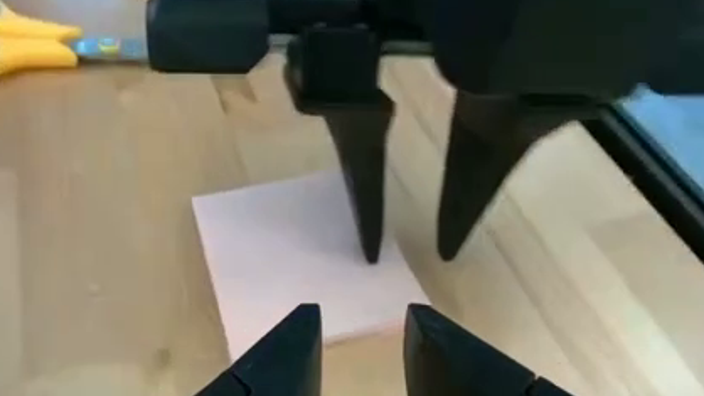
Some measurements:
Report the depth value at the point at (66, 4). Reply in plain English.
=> It's roughly 0.305 m from the lens.
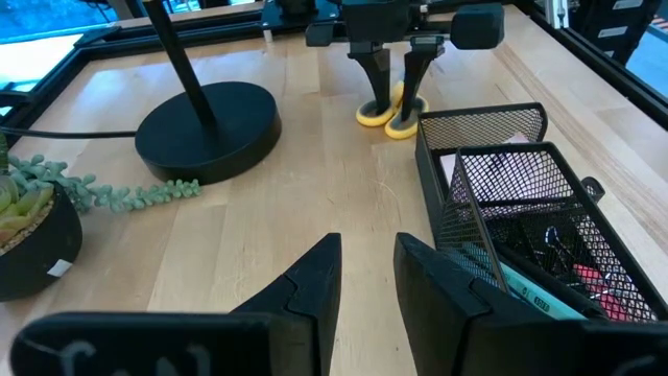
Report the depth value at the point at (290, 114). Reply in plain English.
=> It's roughly 0.401 m from the lens.
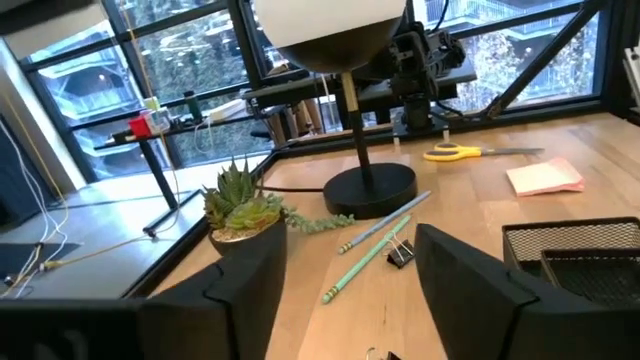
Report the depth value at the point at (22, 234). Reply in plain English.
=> It's roughly 3.417 m from the lens.
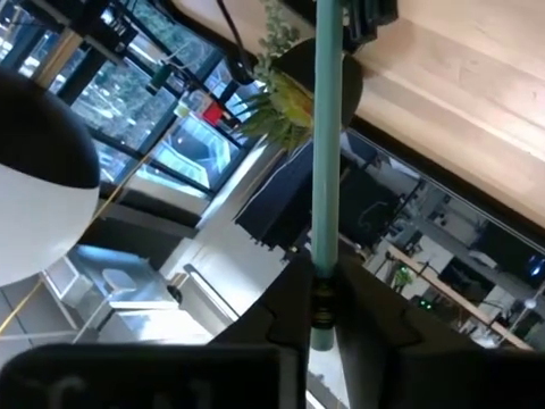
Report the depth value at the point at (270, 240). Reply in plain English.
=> It's roughly 4.583 m from the lens.
